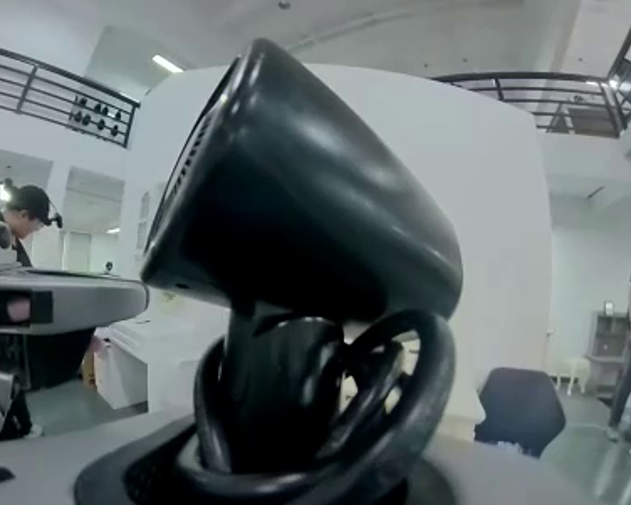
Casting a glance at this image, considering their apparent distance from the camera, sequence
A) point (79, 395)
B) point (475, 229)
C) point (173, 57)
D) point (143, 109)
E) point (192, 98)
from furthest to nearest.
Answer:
1. point (173, 57)
2. point (143, 109)
3. point (192, 98)
4. point (79, 395)
5. point (475, 229)

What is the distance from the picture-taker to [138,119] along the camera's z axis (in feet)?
8.97

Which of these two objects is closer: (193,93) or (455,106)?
(455,106)

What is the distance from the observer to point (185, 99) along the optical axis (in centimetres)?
224.7

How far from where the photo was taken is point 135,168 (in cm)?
252.8

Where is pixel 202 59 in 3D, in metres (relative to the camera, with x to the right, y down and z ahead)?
(-2.041, -3.938, 4.142)

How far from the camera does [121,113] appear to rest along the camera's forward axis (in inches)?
107.64

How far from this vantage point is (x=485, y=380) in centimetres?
95.9

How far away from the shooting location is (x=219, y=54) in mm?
4185

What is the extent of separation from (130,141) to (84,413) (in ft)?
10.92

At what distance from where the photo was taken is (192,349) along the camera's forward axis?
131.7cm

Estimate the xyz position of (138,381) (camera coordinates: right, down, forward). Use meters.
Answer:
(-1.271, 0.943, 1.411)

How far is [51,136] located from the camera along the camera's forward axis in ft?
6.01

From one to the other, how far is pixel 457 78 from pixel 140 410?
168.76 inches

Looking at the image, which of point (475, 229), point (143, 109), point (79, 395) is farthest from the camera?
point (143, 109)

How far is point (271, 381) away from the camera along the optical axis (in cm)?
7.8

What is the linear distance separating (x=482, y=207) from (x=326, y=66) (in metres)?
1.26

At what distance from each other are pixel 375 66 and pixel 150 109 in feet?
13.23

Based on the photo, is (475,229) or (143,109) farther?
(143,109)

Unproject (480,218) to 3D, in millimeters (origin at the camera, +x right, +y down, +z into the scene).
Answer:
(727, -156, 1063)

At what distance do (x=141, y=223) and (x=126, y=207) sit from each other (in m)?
1.05

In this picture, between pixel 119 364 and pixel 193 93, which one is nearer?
pixel 119 364

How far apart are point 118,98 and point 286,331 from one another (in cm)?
444.1
